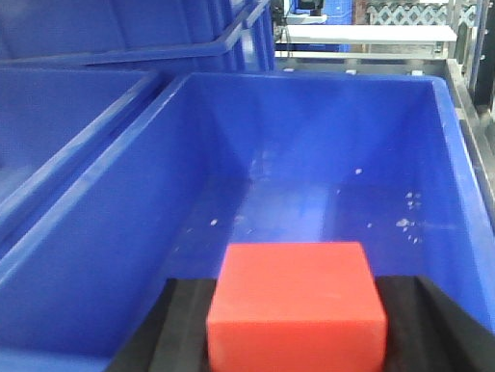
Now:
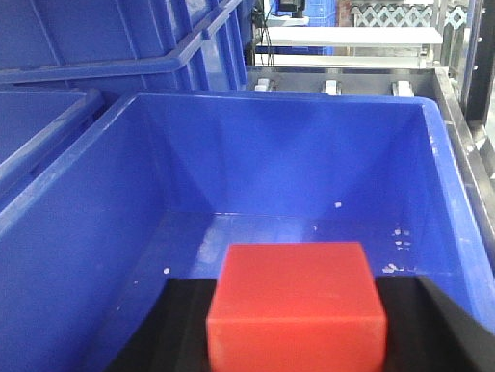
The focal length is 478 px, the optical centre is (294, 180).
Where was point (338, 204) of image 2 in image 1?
[359, 170]
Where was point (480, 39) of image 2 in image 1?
[486, 31]
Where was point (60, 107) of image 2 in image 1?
[125, 84]
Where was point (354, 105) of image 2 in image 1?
[374, 83]
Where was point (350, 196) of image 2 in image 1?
[369, 163]
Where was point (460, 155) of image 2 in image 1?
[468, 136]
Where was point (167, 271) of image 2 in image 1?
[213, 223]
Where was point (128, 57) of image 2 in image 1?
[183, 42]
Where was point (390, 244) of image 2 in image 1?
[403, 204]
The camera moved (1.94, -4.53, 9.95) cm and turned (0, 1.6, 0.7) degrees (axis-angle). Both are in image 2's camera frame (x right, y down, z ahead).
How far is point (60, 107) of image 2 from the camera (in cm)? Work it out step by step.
In image 1: (125, 84)
Lens distortion: small
With the camera's turn undone = (125, 84) rotated by (0, -1.6, -0.7) degrees = (109, 85)
Disparity in x = 109 - 60 = 49 px
Pixels from centre = 109 - 294 = -185 px
Depth = (focal length * move right - pixels from centre * move ahead) / disparity = (478 * 1.94 - (-185) * 9.95) / 49 = (927.32 - (-1840.75)) / 49 = 2768.07 / 49 = 56.5 cm
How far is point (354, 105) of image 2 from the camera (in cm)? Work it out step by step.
In image 1: (374, 83)
Lens distortion: small
With the camera's turn undone = (374, 83) rotated by (0, -1.6, -0.7) degrees = (359, 83)
Disparity in y = 83 - 105 = -22 px
Pixels from centre = 83 - 180 = -97 px
Depth = (focal length * move down - pixels from centre * move ahead) / disparity = (478 * (-4.53) - (-97) * 9.95) / (-22) = (-2165.34 - (-965.15)) / (-22) = -1200.19 / (-22) = 54.6 cm
